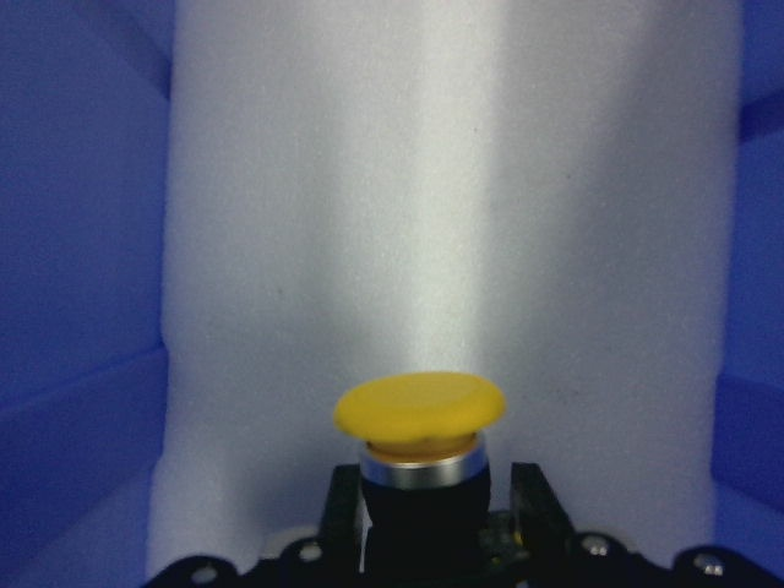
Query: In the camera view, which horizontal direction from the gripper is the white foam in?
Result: right
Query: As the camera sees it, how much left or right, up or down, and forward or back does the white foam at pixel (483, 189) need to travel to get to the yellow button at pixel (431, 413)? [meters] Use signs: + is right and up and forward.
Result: [-0.018, -0.062, -0.036]
